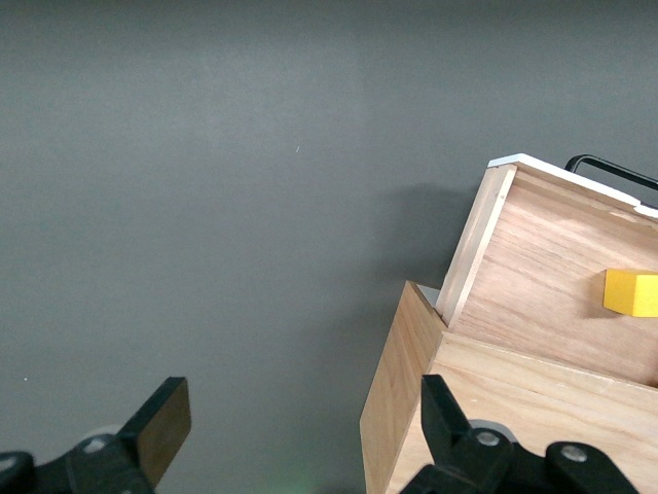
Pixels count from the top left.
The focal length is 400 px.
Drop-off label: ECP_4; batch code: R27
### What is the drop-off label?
ECP_4

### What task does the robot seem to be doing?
It seems to be putting something into an open drawer or taking something out of it.

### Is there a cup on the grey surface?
No, there isn't.

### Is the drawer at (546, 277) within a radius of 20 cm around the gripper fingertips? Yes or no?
no

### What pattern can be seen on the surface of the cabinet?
It has a natural wood grain pattern.

